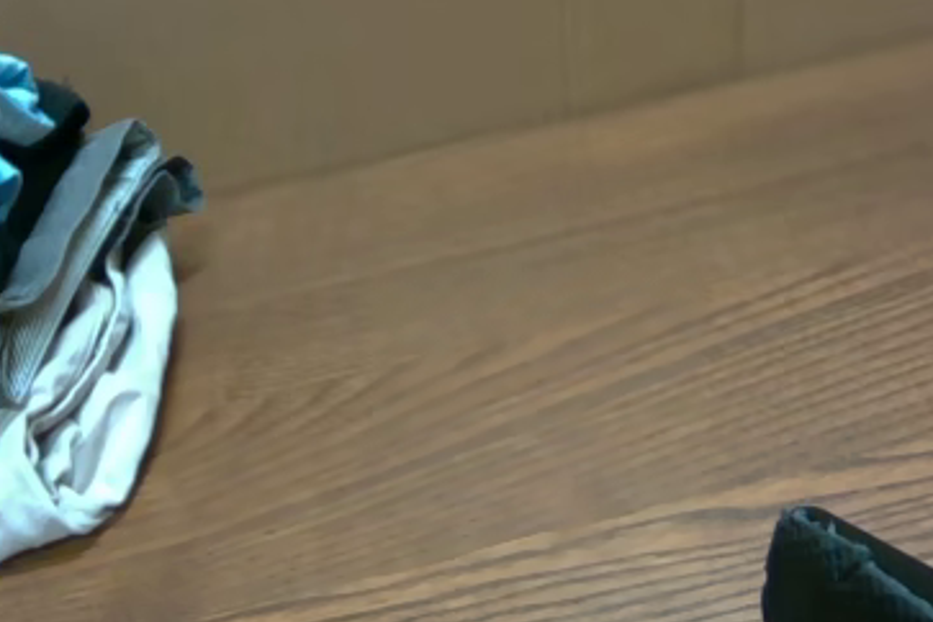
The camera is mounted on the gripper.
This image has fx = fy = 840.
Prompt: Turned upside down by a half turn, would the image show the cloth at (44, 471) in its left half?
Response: no

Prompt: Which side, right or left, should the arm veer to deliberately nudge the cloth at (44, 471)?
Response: left

